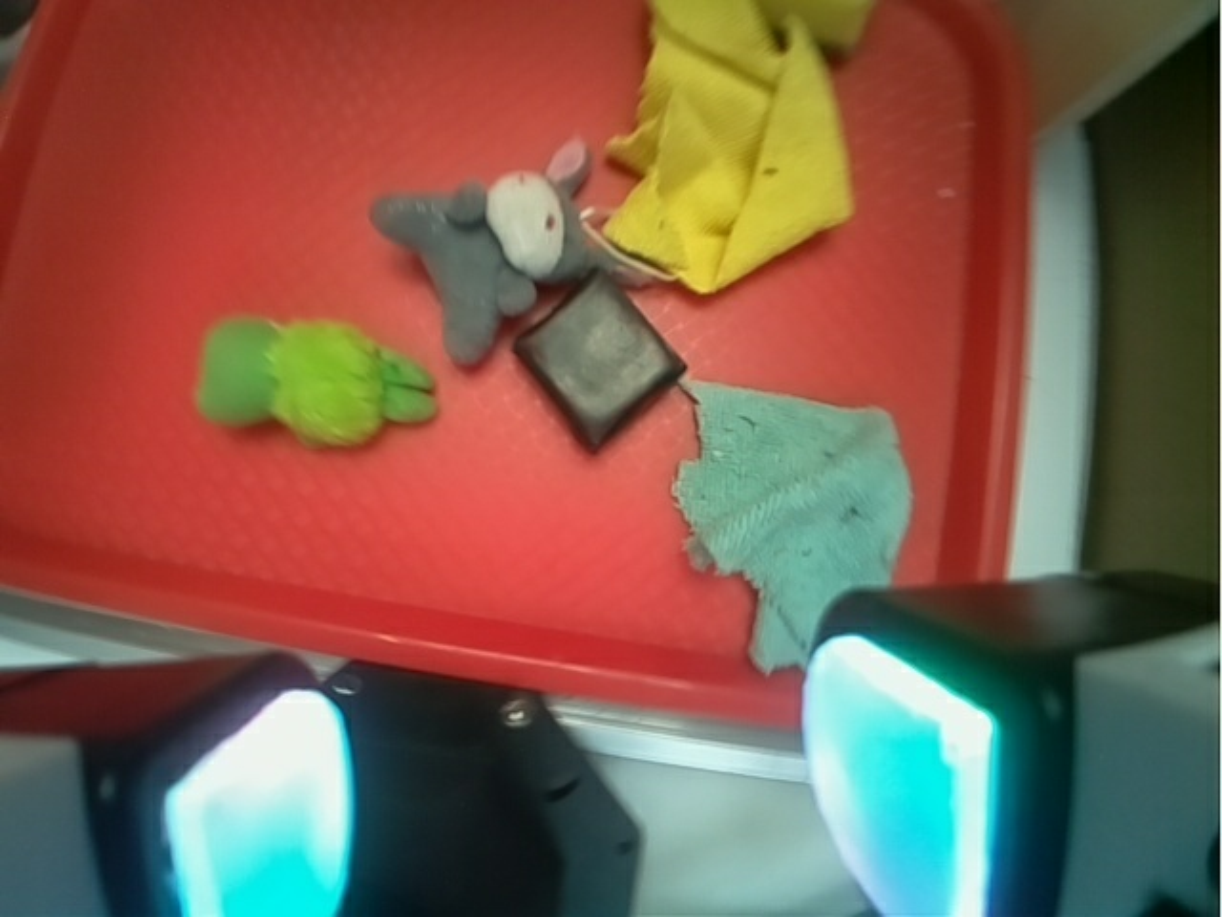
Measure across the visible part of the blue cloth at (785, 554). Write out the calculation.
Actual size ≈ 9.7 cm
Opposite edges: (772, 670), (803, 401)
Apparent size = √((803 - 772)² + (670 - 401)²) = 271 px
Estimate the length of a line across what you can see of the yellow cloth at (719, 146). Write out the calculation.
Actual size ≈ 8.1 cm
Opposite edges: (610, 146), (842, 146)
Apparent size = 842 - 610 = 232 px
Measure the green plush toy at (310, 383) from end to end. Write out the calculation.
Actual size ≈ 7.6 cm
Opposite edges: (201, 378), (432, 389)
Apparent size = √((432 - 201)² + (389 - 378)²) = 231 px
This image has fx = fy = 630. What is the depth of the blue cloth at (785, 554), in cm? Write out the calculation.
Depth = focal length · actual size / apparent size = 630 · 9.7 / 271 = 22.5 cm
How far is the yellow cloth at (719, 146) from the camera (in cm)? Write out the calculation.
Depth = focal length · actual size / apparent size = 630 · 8.1 / 232 = 22.0 cm
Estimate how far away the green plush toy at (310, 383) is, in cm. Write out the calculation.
Depth = focal length · actual size / apparent size = 630 · 7.6 / 231 = 20.7 cm
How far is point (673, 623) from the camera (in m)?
0.228
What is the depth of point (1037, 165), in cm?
23.9
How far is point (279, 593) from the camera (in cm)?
22.4
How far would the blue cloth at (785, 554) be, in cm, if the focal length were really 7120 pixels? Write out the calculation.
Depth = focal length · actual size / apparent size = 7120 · 9.7 / 271 = 254.8 cm
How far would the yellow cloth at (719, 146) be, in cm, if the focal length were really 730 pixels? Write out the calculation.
Depth = focal length · actual size / apparent size = 730 · 8.1 / 232 = 25.5 cm
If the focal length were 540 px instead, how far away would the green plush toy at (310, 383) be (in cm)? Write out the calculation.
Depth = focal length · actual size / apparent size = 540 · 7.6 / 231 = 17.8 cm
